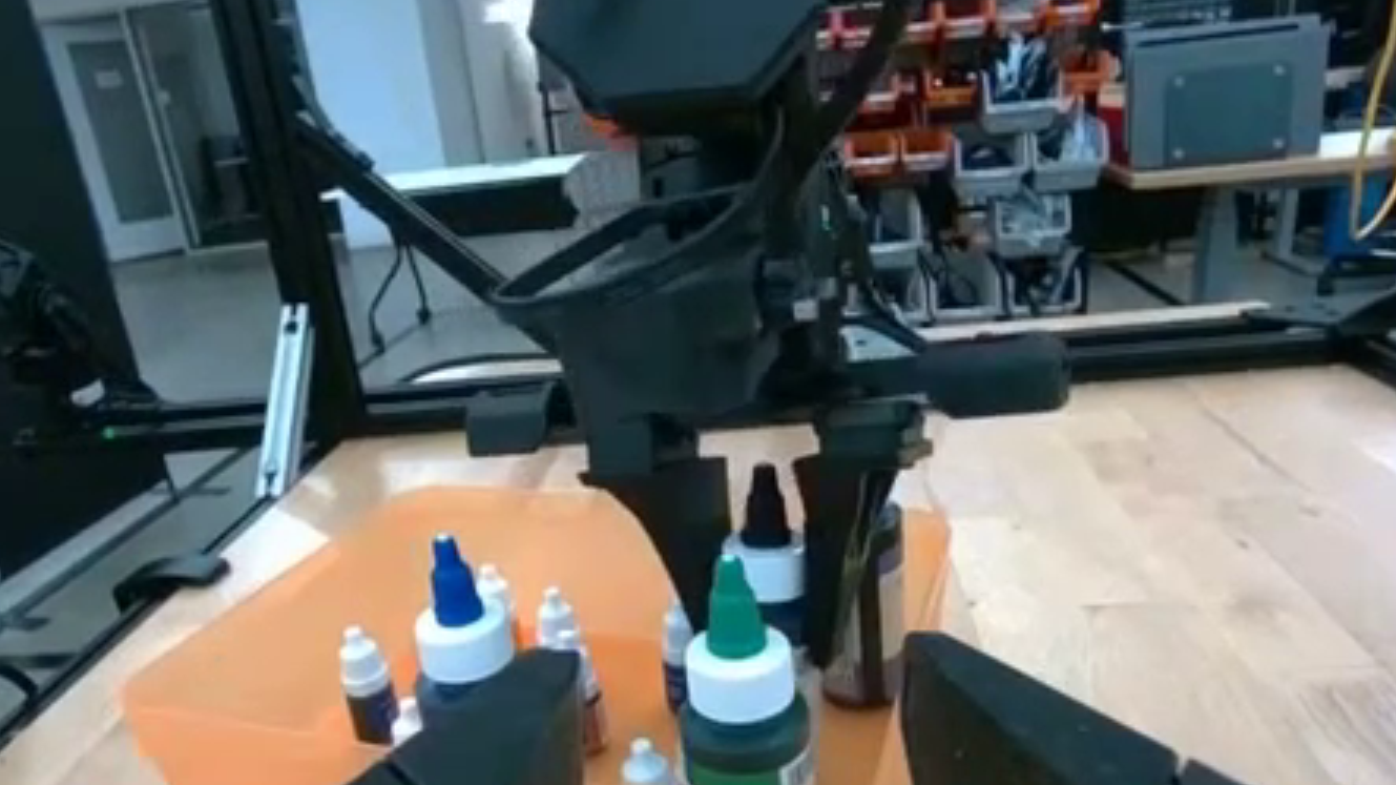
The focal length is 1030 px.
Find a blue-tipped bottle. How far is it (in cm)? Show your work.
Position in the image: (464, 622)
Endpoints: (417, 628), (508, 628)
Span in the image = 508 − 417 = 91 px
Physical span ≈ 2.6 cm
Depth = focal length × physical span ÷ span in the image = 1030 × 2.6 ÷ 91 = 29.4 cm
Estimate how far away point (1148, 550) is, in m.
0.486
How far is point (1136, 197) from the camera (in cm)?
211.5
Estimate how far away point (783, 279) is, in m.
0.261
